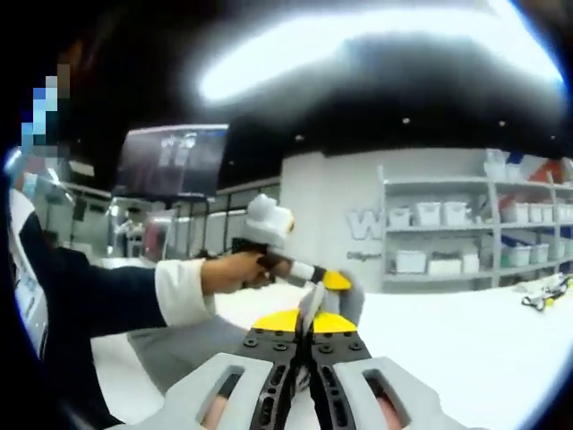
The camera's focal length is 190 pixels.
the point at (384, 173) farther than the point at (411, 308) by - 6.5 feet
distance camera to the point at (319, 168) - 9.7 feet
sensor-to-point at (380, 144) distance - 8.7 feet
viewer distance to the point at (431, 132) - 6.6 feet
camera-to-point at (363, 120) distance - 7.3 feet
